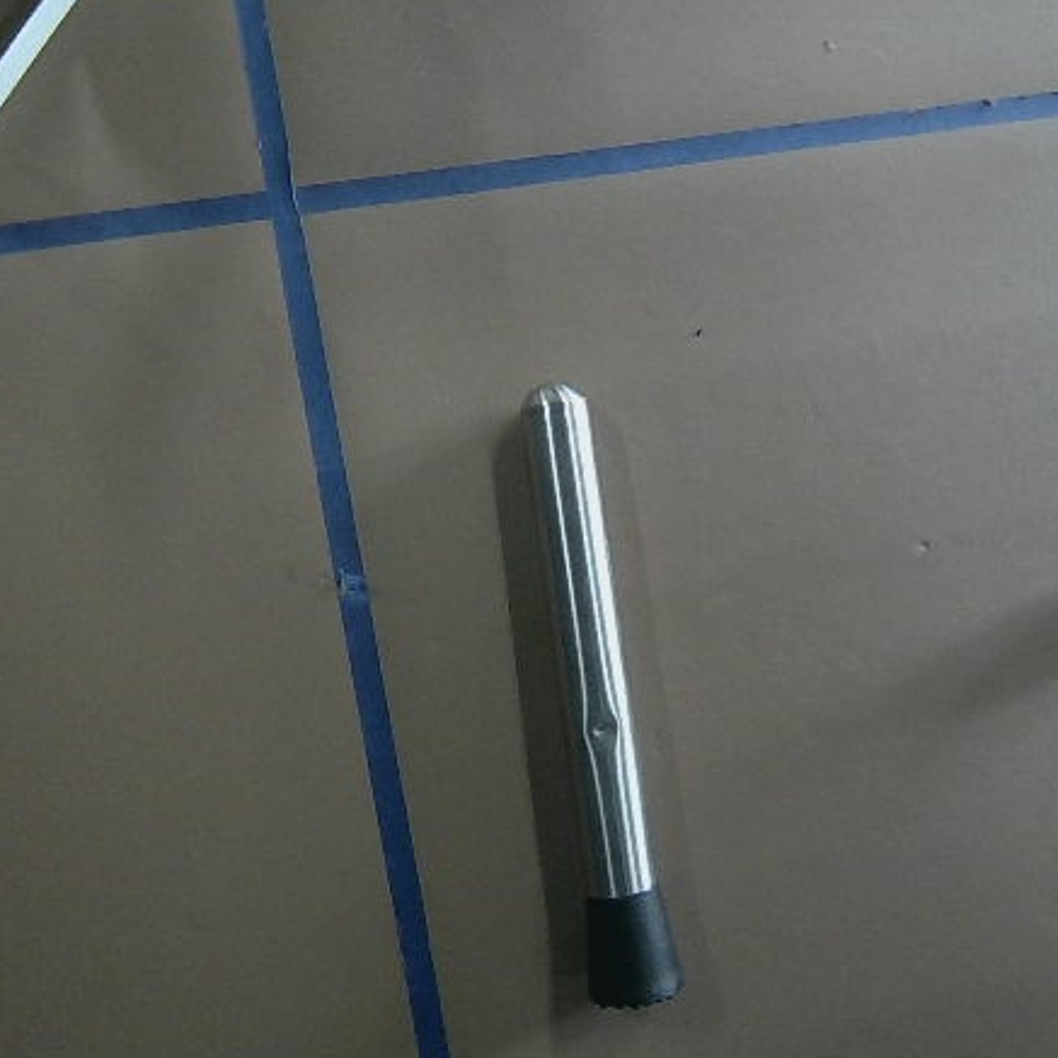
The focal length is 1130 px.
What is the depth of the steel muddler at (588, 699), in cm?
37.4
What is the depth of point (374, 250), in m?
0.393
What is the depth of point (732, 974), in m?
0.396
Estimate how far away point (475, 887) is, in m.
0.384
